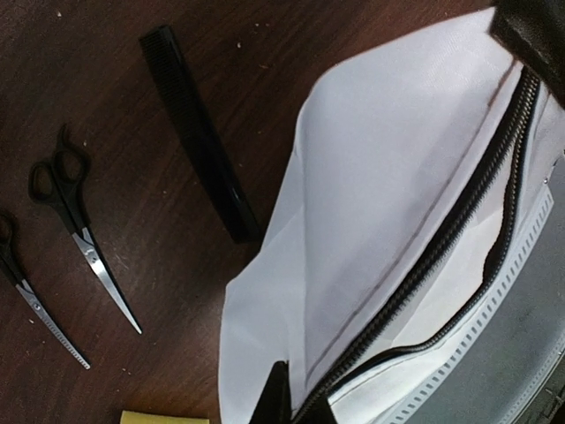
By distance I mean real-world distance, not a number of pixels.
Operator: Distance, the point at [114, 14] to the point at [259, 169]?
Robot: 16.6 centimetres
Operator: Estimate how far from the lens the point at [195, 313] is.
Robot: 21.4 centimetres
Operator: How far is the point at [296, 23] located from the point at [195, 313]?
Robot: 23.5 centimetres
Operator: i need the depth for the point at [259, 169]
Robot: 20.7 centimetres
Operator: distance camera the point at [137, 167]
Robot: 18.5 centimetres
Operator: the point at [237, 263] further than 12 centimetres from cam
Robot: Yep
